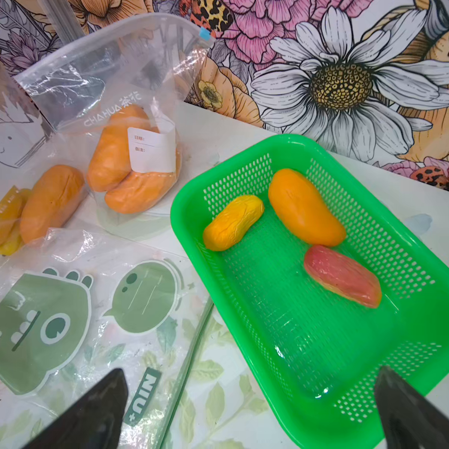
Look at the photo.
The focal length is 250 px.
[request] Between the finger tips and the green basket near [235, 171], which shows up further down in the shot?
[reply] The finger tips
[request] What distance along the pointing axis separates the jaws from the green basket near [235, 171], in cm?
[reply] Around 34.9cm
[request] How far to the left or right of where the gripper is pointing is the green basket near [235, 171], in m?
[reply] Left 0.027m
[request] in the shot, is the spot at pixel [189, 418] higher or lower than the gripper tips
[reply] Lower
